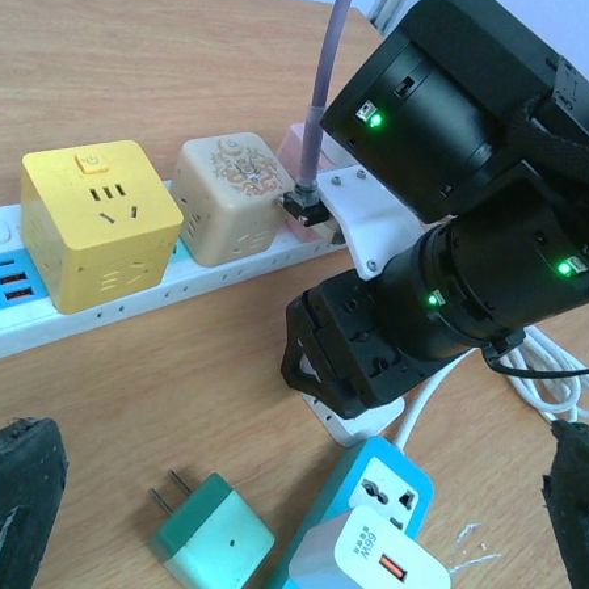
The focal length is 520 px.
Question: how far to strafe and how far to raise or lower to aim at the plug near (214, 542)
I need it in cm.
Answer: Adjust 4.0 cm left and 14.0 cm down.

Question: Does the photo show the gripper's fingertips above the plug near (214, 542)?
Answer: Yes.

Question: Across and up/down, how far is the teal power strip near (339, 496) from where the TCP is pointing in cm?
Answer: Roughly 1.8 cm right and 14.8 cm down.

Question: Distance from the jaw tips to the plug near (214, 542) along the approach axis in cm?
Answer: Something like 8.2 cm.

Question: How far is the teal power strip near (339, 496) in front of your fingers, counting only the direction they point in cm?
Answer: 11.6 cm or so.

